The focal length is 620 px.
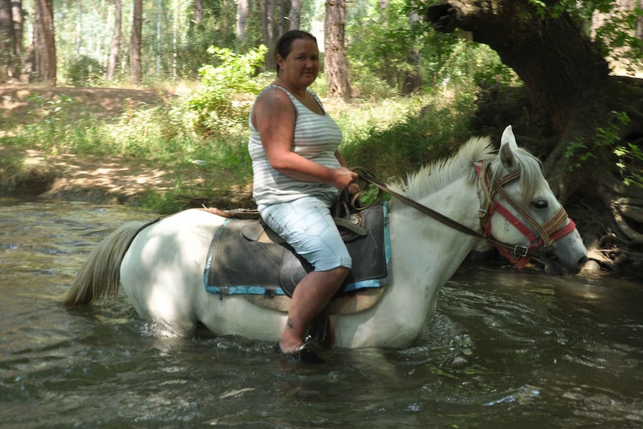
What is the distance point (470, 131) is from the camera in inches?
382

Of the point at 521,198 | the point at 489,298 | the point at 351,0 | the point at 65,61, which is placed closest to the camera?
the point at 521,198

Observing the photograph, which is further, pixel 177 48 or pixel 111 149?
pixel 177 48

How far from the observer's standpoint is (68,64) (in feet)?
101

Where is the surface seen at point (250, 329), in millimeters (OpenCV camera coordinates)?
(-489, 800, 4281)

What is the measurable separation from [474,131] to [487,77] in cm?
90

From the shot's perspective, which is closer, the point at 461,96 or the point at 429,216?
the point at 429,216

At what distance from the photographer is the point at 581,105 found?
319 inches

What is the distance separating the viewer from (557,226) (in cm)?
394

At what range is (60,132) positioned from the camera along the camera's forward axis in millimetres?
14203

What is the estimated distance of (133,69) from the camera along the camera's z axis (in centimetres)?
2384

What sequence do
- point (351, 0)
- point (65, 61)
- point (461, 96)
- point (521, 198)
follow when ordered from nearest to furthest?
point (521, 198) < point (461, 96) < point (351, 0) < point (65, 61)

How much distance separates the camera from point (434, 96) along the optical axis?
12766 millimetres

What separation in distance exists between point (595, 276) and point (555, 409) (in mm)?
4401

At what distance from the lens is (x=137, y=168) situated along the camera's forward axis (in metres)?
12.7

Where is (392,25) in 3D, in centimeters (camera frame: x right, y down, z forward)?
(174, -460, 1502)

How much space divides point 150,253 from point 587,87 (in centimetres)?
630

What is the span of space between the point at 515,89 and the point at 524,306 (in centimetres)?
429

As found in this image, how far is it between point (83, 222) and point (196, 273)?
544 centimetres

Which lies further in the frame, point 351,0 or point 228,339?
point 351,0

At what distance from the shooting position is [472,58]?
1434 centimetres

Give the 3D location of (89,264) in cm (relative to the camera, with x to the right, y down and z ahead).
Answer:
(-177, 38, 472)

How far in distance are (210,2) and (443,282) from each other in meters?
27.9
